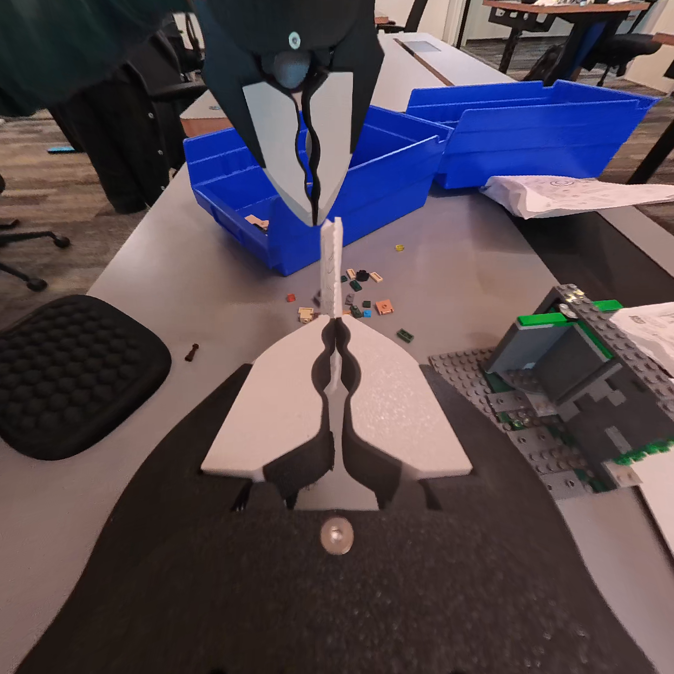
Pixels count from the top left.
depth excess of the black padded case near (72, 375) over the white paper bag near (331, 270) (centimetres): 10
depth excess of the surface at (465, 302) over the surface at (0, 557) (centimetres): 13
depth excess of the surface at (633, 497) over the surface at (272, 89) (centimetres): 4
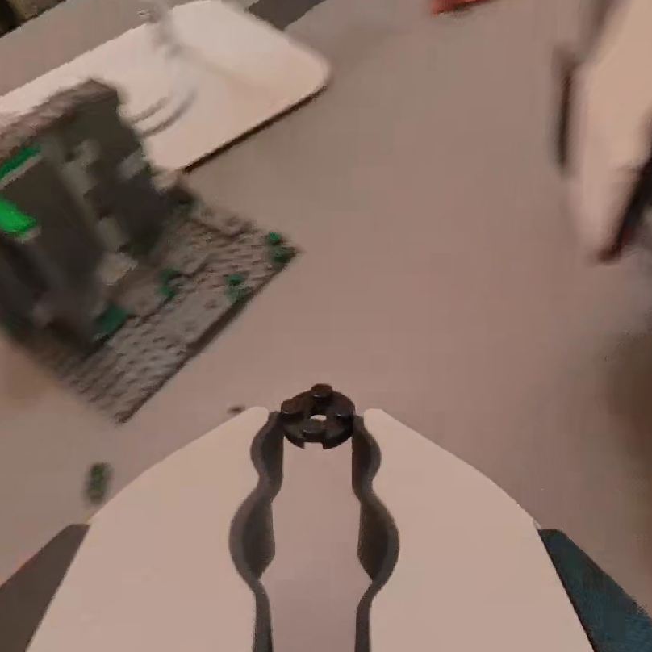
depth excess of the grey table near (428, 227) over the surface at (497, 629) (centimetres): 27
